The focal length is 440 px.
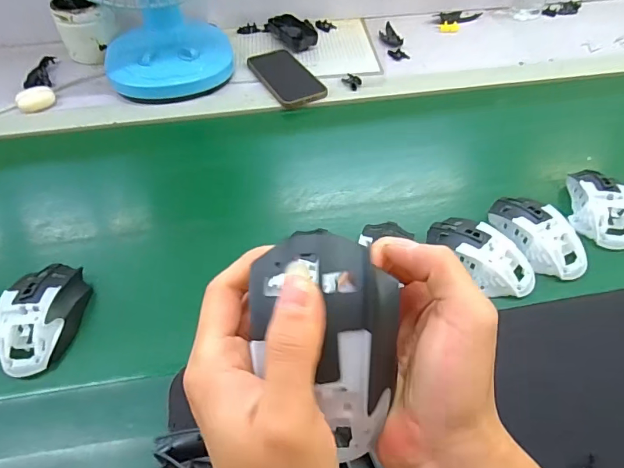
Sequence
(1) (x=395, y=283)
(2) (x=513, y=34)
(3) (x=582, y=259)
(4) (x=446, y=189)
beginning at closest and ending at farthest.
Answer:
1. (1) (x=395, y=283)
2. (3) (x=582, y=259)
3. (4) (x=446, y=189)
4. (2) (x=513, y=34)

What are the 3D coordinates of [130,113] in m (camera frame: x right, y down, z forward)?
(-0.277, -0.185, 0.676)

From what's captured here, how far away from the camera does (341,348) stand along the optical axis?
7.46 inches

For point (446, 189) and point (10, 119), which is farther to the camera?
point (10, 119)

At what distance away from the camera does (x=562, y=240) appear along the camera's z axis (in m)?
0.457

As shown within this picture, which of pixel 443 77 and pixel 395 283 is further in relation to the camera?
pixel 443 77

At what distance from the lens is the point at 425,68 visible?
73.4 centimetres

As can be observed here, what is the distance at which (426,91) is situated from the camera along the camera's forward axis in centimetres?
70.0

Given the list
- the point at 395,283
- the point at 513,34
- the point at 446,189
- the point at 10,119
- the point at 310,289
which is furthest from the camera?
the point at 513,34

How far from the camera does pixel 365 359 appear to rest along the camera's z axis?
0.619 ft

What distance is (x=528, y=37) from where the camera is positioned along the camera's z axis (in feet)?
2.633

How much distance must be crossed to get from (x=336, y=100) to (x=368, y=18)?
302 mm

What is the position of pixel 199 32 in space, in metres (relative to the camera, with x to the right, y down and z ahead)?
(-0.187, -0.335, 0.736)

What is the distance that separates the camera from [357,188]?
0.559m

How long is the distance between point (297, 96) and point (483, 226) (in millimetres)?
363

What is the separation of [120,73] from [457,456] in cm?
69.2

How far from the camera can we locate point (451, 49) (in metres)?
0.773

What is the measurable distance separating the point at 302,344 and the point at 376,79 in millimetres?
621

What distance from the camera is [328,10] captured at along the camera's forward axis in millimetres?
860

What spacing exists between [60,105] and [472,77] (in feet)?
2.174

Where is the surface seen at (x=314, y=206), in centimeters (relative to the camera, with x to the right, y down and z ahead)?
(0.3, -3.3, 53.5)

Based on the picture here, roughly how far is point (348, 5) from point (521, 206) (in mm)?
581

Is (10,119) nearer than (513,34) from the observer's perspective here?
Yes
